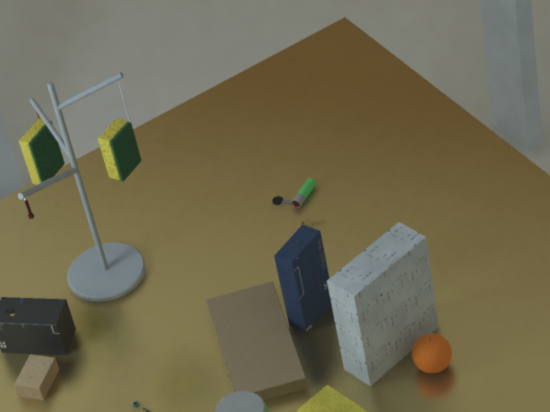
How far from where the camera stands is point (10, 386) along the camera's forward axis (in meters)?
3.357

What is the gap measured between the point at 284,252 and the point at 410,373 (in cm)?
29.2

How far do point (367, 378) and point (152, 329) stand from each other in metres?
0.420

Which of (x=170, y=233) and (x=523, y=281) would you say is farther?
(x=170, y=233)

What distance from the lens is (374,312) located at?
3145mm

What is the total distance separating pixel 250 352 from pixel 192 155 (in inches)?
22.66

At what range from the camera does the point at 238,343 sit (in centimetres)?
331.1

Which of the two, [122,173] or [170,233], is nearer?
[122,173]

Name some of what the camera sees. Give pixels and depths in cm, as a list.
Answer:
- box (383,303): 315.3 cm

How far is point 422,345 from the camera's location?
10.492 ft

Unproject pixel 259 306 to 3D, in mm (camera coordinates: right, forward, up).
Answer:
(-28, 3369, -175)

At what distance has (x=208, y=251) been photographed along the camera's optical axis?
3.533 meters

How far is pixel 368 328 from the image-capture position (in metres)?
3.151

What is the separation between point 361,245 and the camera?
11.419 feet

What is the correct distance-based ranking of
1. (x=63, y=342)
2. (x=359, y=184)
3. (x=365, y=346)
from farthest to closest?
1. (x=359, y=184)
2. (x=63, y=342)
3. (x=365, y=346)

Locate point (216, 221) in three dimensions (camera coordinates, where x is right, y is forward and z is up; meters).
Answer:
(-0.107, 3.587, -0.029)

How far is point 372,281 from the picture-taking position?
3.105 m

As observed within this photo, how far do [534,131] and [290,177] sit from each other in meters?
1.051
